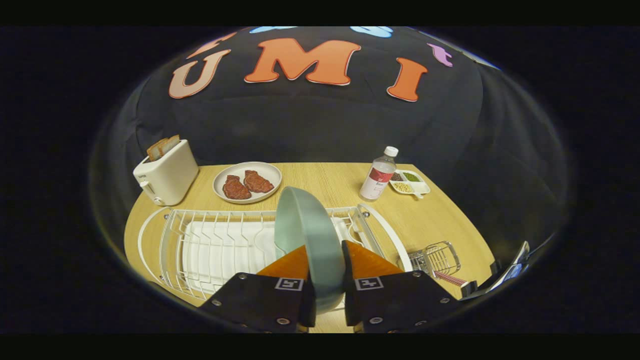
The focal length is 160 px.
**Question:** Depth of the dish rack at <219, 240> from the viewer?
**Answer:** 274 mm.

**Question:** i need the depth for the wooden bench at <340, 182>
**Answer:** 510 mm.

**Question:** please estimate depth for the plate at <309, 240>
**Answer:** 92 mm.

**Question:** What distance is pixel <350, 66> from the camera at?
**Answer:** 402 mm.

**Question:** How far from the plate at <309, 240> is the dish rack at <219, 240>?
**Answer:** 291 mm.

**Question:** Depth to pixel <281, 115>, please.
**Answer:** 503 mm.

